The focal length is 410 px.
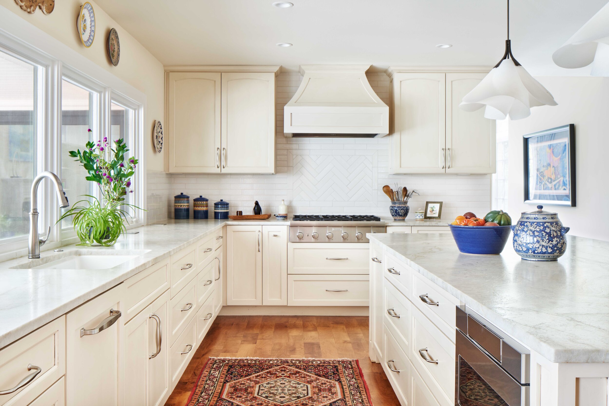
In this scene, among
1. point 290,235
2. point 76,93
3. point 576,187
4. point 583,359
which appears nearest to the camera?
point 583,359

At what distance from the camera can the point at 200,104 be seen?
13.4 ft

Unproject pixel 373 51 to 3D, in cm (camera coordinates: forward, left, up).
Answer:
(367, -61, 135)

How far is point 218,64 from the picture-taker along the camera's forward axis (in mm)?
4047

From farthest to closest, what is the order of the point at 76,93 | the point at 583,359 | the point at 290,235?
the point at 290,235, the point at 76,93, the point at 583,359

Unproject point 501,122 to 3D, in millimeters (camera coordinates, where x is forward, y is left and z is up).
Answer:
(7289, -3485, 1427)

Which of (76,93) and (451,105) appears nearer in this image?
(76,93)

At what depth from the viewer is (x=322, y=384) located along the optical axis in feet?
8.38

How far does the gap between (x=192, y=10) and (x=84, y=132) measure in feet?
3.61

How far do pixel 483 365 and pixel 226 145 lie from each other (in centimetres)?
337

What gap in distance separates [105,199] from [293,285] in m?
2.00

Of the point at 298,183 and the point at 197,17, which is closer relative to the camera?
the point at 197,17

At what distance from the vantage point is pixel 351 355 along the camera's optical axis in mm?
3045

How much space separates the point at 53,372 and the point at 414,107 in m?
3.76

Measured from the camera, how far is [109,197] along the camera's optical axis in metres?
2.40

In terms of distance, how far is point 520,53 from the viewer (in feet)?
12.0

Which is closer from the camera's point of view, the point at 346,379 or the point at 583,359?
the point at 583,359

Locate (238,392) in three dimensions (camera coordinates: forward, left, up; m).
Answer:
(2.46, 0.39, -1.13)

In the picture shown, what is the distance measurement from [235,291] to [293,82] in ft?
7.31

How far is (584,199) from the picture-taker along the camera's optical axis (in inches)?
187

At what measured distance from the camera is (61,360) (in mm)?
1124

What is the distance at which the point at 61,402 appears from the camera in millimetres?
1129

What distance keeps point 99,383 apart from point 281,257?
254 cm
